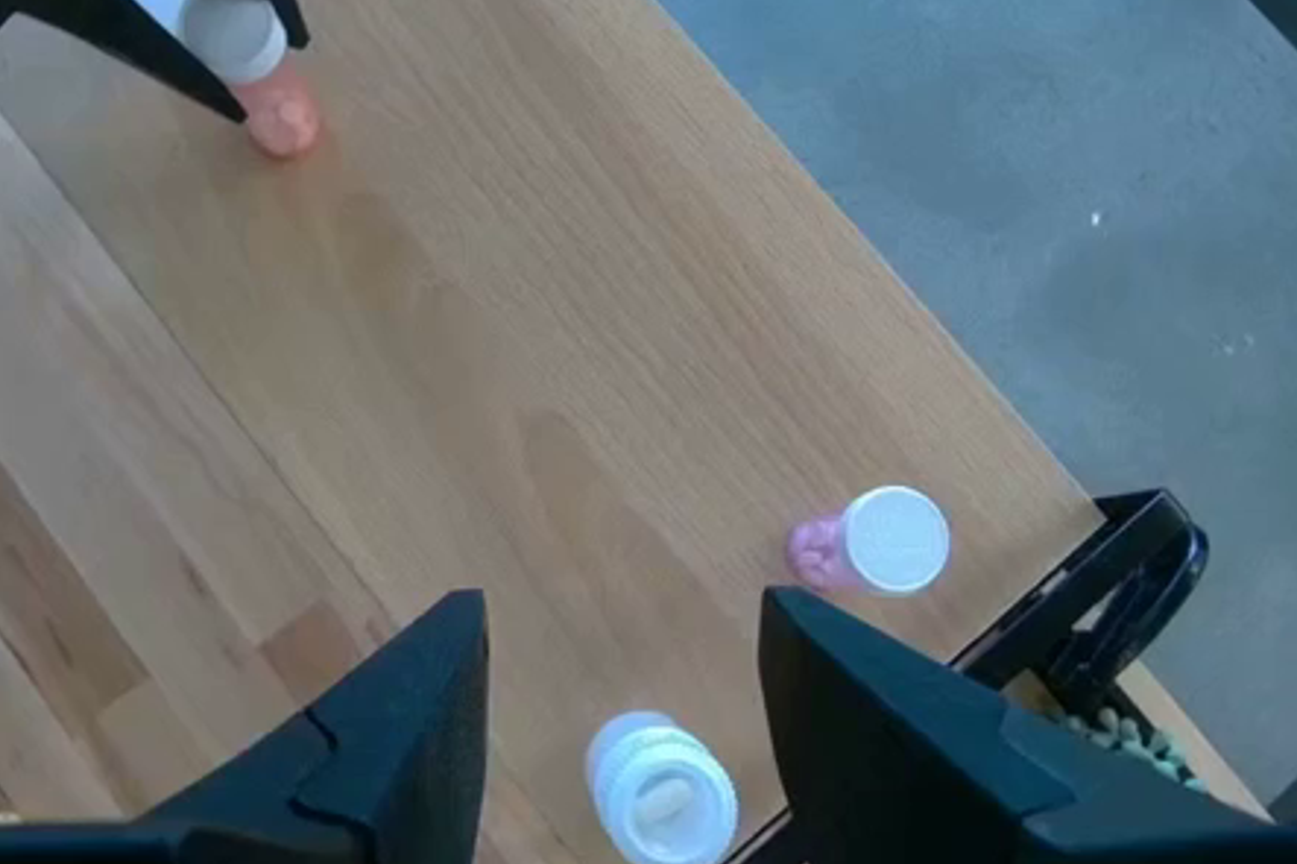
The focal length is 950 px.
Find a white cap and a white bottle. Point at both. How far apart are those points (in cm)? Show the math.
White cap: pixel (882, 540), depth ≈ 23.6 cm
White bottle: pixel (654, 789), depth ≈ 22.6 cm
Offset in the image plane ≈ 8.2 cm
Depth offset = 23.6 - 22.6 = 1.0 cm
Straight-line distance = √(offset in the image plane² + depth offset²) = √(8.2² + 1.0²) = 8.3 cm
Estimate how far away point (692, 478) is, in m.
0.30
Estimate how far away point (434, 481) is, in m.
0.29
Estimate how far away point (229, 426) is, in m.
0.44
